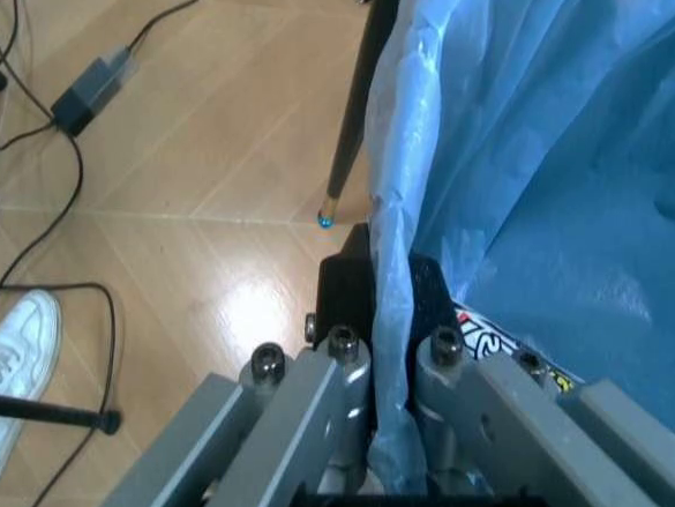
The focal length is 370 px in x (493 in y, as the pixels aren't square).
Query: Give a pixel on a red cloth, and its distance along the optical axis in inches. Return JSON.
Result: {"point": null, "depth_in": null}
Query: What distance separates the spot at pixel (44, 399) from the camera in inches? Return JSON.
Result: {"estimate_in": 26.7}
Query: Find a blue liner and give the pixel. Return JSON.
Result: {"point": [530, 141]}
